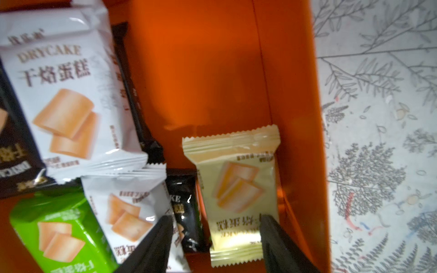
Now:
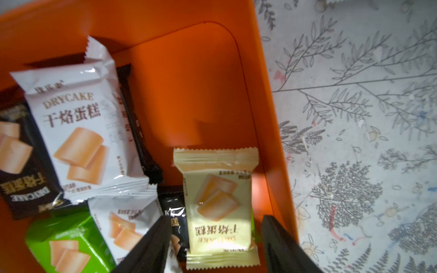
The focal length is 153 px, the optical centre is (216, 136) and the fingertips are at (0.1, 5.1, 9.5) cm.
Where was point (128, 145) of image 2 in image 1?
[123, 114]
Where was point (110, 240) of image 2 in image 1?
[107, 226]
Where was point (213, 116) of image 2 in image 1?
[223, 87]
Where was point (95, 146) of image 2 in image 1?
[84, 113]
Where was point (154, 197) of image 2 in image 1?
[162, 178]
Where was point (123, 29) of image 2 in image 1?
out of view
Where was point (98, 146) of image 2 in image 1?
[87, 112]
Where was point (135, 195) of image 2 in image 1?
[139, 176]
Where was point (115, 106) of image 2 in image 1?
[108, 64]
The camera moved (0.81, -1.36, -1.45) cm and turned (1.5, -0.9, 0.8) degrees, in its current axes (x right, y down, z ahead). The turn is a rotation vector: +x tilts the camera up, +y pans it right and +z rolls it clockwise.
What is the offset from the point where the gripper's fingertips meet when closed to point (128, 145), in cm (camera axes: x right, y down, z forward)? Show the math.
In image 1: (123, 114)
Lens distortion: small
With the camera's turn undone = (123, 114) rotated by (-1.5, 0.9, -0.8) degrees = (126, 120)
Shift in y = 120 - 145 = -25 px
Pixels from centre = 120 - 136 = -16 px
Depth = (focal length * move down - pixels from centre * move ahead) / shift = (153 * (-1.36) - (-16) * (-1.45)) / (-25) = (-208.08 - 23.2) / (-25) = -231.28 / (-25) = 9.3 cm
Right of the camera = (x - centre x) * depth / focal length = (128 - 216) * 9.3 / 153 = -5.3 cm
Down from the camera = (y - centre y) * depth / focal length = (145 - 136) * 9.3 / 153 = 0.5 cm
Offset = (right, down, depth) - fingertips = (-5.3, 0.5, 9.3) - (0.1, 5.1, 9.5) = (-5.4, -4.6, -0.2) cm
Would closing now pinch that exact spot? no
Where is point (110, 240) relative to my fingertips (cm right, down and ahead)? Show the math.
In image 1: (107, 226)
Lens distortion: small
With the camera's turn undone = (107, 226) rotated by (-1.5, 0.9, -0.8) degrees = (110, 232)
Shift in y = 232 - 240 = -8 px, too small to triangulate
Depth ~ 10.9 cm
Right of the camera ~ -7.5 cm
Down from the camera ~ 6.9 cm
Offset = (right, down, depth) - fingertips = (-7.5, 6.9, 10.9) - (0.1, 5.1, 9.5) = (-7.6, 1.8, 1.4) cm
Would closing now pinch that exact spot? no
